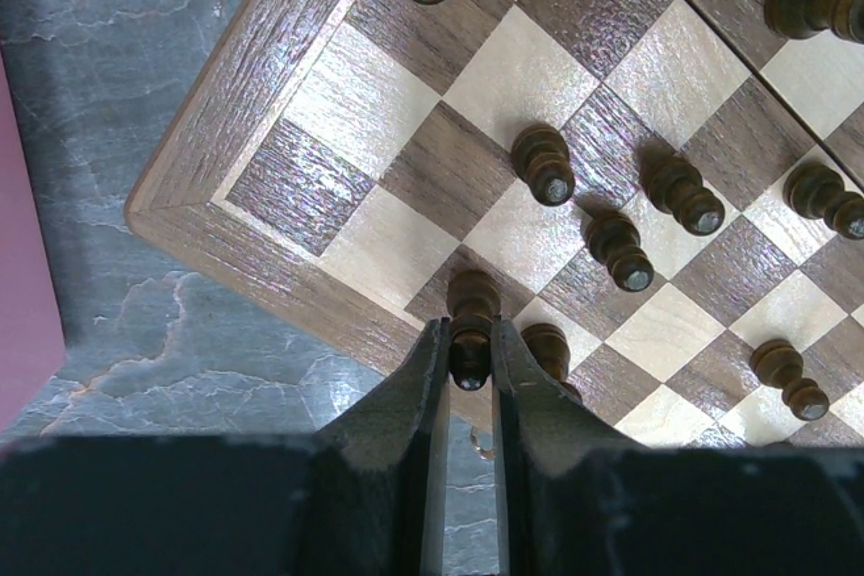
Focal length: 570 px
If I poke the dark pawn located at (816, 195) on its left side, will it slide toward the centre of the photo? no
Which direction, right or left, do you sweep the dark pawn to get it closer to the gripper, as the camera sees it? left
